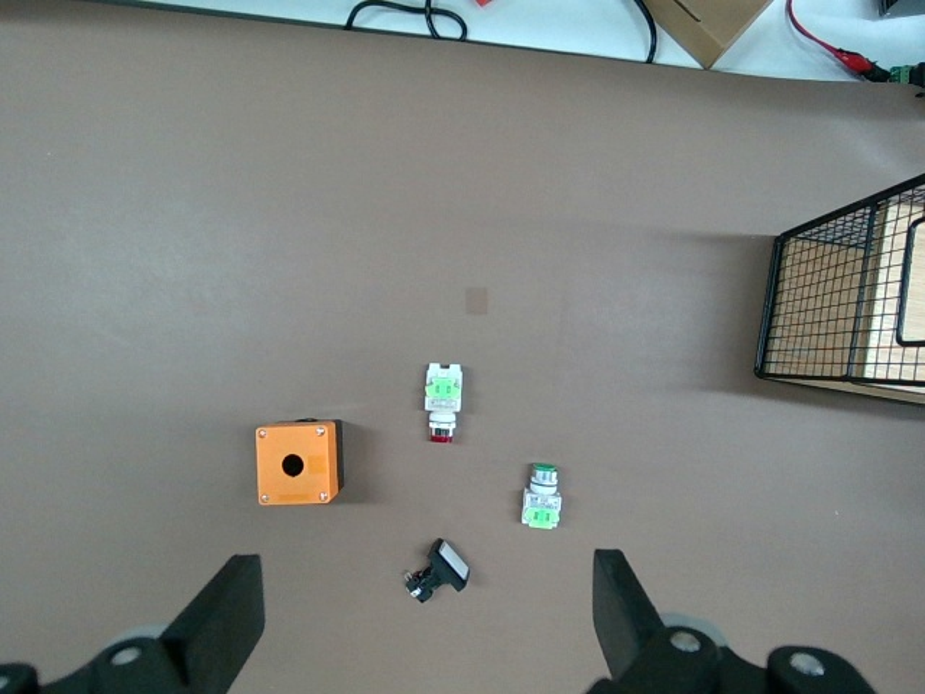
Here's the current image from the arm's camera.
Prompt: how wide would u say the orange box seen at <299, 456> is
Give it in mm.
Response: Just about 82 mm.

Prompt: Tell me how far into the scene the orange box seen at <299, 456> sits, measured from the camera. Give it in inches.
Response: Looks like 21.6 in.

